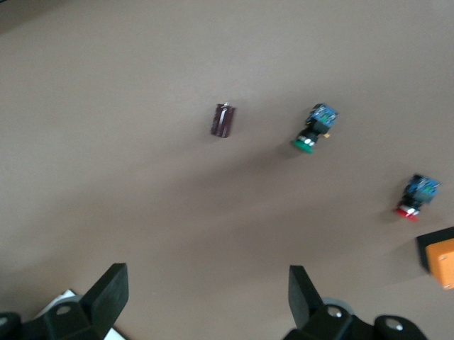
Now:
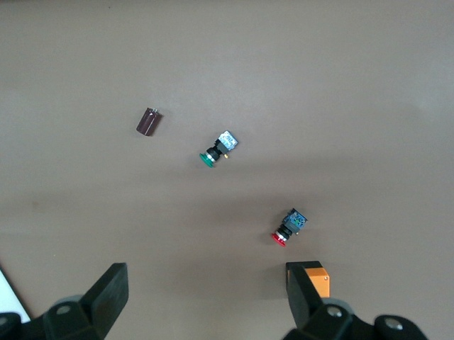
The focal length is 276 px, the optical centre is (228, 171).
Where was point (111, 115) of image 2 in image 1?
[174, 125]
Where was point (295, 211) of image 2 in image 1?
[421, 177]
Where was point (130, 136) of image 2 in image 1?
[203, 143]
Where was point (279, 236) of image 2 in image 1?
[408, 211]
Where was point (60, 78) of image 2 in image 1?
[104, 98]
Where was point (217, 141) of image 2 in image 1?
[312, 120]
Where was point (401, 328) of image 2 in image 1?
on the gripper
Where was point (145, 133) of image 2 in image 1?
[223, 135]
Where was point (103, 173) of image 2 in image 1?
[183, 193]
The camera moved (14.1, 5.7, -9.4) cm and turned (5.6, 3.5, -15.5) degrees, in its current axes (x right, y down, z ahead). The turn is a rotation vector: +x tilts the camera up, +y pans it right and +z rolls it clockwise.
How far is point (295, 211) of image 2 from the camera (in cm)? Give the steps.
In image 1: (421, 177)
Lens distortion: small
With the camera's turn undone = (421, 177) rotated by (-5.6, -3.5, 15.5) degrees = (388, 251)
Disparity in x = 388 - 295 = 93 px
Pixels from centre = 388 - 228 = 160 px
Depth = (focal length * move right - pixels from centre * move ahead) / disparity = (276 * 14.1 - 160 * (-9.4)) / 93 = (3891.6 - (-1504)) / 93 = 5395.6 / 93 = 58.0 cm
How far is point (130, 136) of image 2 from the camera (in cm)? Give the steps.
In image 1: (203, 143)
Lens distortion: small
With the camera's turn undone = (203, 143) rotated by (-5.6, -3.5, 15.5) degrees = (191, 162)
Disparity in x = 191 - 130 = 61 px
Pixels from centre = 191 - 228 = -37 px
Depth = (focal length * move right - pixels from centre * move ahead) / disparity = (276 * 14.1 - (-37) * (-9.4)) / 61 = (3891.6 - 347.8) / 61 = 3543.8 / 61 = 58.1 cm
